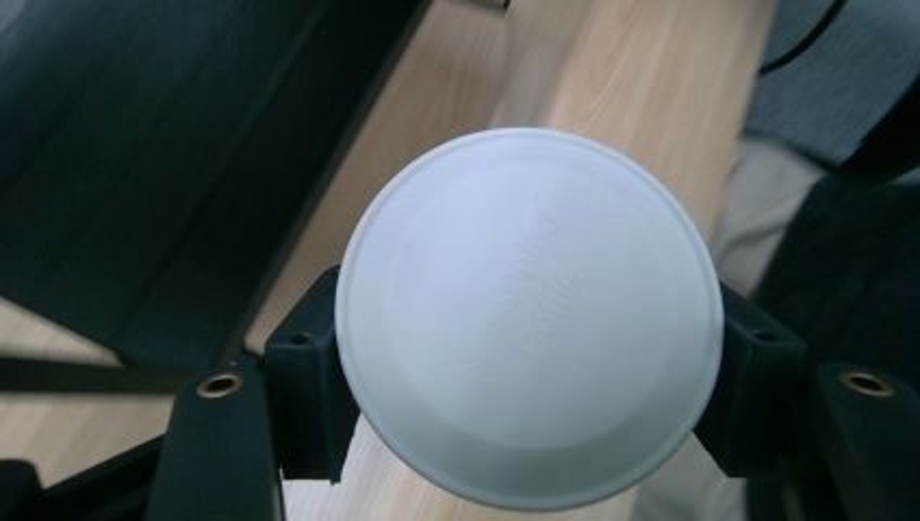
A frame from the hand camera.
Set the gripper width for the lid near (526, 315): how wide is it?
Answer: Roughly 6.5cm.
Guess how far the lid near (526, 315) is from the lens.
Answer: Its depth is about 8.1cm.
